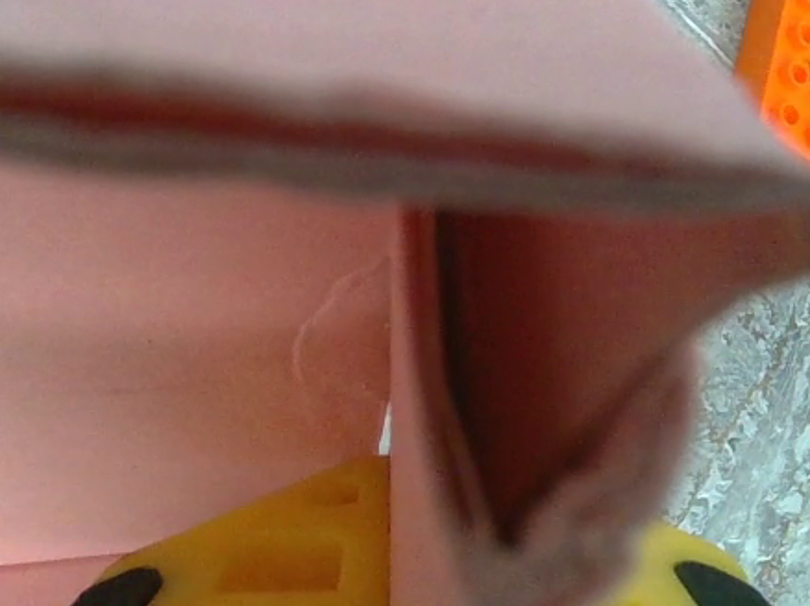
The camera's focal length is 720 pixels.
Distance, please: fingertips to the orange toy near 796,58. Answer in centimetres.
It measures 21.4 cm.

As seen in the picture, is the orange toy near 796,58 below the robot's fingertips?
No.

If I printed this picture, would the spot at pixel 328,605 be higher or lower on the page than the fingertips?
The spot at pixel 328,605 is lower in the picture.

